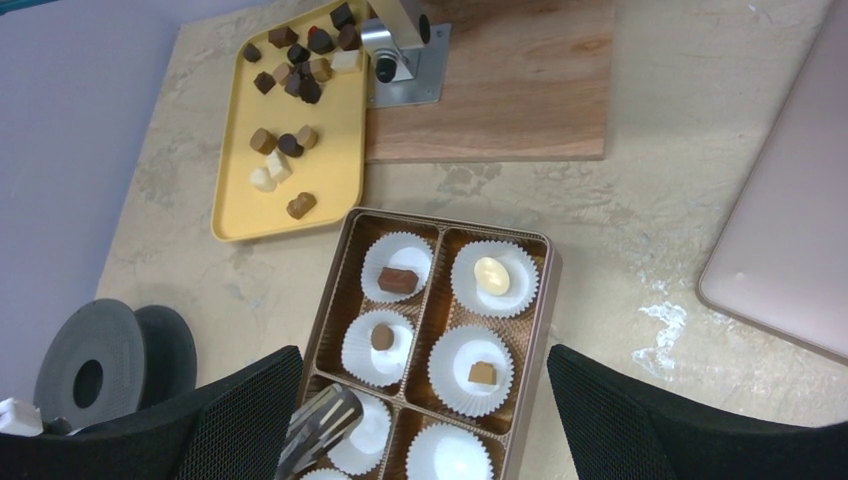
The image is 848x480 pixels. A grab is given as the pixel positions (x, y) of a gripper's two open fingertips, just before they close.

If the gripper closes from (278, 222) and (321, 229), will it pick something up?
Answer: No

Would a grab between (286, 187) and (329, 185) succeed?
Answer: No

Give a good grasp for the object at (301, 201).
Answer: [[283, 204], [326, 210]]

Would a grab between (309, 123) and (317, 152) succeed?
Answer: Yes

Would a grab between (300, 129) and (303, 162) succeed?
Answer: Yes

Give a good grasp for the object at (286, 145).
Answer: [[298, 125], [304, 166]]

